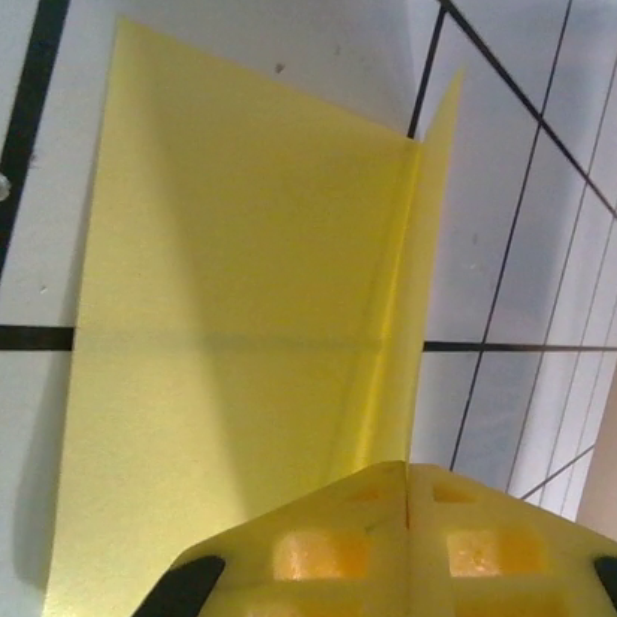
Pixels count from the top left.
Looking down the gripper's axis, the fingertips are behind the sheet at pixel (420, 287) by 8 cm.
